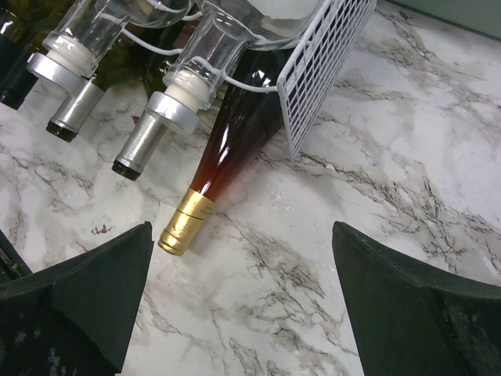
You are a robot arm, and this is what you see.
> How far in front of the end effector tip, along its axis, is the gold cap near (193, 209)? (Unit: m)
0.090 metres along the approach axis.
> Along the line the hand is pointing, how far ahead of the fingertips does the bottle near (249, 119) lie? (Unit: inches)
6.0 inches from the fingertips.
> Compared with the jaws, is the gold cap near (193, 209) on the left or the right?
I'd say left.
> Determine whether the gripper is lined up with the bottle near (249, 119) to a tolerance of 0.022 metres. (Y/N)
N
